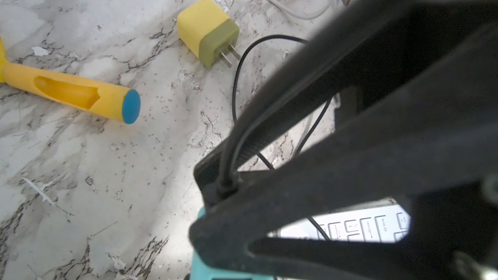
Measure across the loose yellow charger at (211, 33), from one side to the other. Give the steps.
Real size ≈ 4.5 cm
Edges: (192, 51), (230, 17)
Size in the image = sqrt((230 - 192)^2 + (51 - 17)^2) = 51 px
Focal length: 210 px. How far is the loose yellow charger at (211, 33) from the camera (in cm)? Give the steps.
Depth = focal length * real size / size in the image = 210 * 4.5 / 51 = 18.5 cm
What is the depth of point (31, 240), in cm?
15.7
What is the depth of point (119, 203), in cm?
17.3
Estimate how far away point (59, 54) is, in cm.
19.0
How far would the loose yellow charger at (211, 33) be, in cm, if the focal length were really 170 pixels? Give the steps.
Depth = focal length * real size / size in the image = 170 * 4.5 / 51 = 15.0 cm
